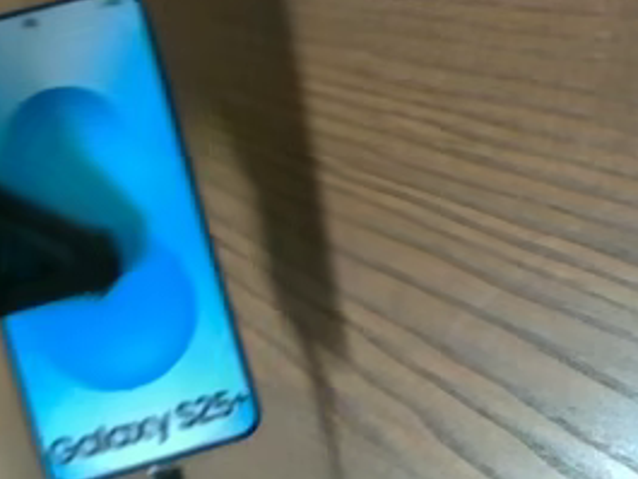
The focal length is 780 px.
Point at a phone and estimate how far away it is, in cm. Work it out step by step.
Pixel: (56, 111)
Edge pixels: (26, 10), (159, 460)
Size in the image = √((159 - 26)² + (460 - 10)²) = 469 px
Physical size ≈ 15.5 cm
Distance from the camera = focal length × physical size / size in the image = 780 × 15.5 / 469 = 25.8 cm
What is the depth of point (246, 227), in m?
0.314
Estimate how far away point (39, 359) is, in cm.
25.9
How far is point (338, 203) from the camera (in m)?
0.278
